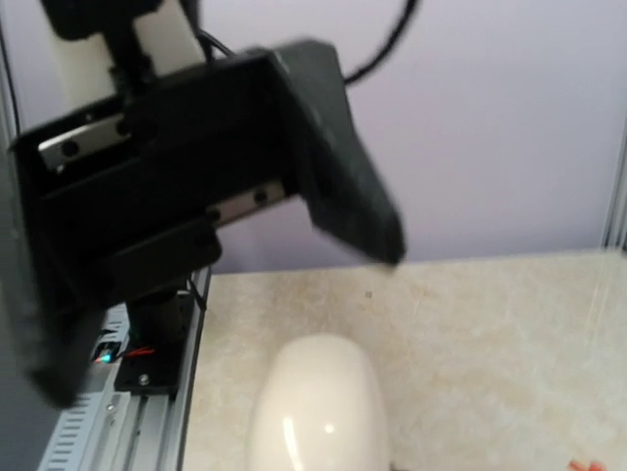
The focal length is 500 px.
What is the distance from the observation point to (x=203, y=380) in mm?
523

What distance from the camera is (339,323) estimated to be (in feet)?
2.05

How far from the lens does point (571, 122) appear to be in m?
0.77

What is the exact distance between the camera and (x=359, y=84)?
71.1 centimetres

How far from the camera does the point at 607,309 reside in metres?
0.63

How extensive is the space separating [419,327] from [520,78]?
0.43 m

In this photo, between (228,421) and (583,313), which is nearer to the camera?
(228,421)

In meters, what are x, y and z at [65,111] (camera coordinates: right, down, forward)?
(-0.358, -0.182, 0.680)

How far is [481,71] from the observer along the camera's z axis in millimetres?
720

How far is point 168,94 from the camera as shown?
0.15 meters

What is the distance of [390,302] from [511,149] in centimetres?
33.7

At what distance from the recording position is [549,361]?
53.2 centimetres

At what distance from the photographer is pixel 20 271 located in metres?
0.11

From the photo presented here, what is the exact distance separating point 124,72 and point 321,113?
79mm

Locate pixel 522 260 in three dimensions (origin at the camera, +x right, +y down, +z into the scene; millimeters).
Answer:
(350, 40, 779)

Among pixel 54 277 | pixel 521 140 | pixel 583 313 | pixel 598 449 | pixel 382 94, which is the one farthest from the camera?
pixel 521 140

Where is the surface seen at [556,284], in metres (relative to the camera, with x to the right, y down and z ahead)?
(0.373, 0.072, 0.702)

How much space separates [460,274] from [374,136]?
245 mm

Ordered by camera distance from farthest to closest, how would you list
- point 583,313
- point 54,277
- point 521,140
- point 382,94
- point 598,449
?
point 521,140, point 382,94, point 583,313, point 598,449, point 54,277

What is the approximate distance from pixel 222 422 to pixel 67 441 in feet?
0.50

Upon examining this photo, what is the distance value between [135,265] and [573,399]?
1.569ft

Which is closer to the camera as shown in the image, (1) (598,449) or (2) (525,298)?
(1) (598,449)

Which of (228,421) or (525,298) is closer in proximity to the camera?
(228,421)
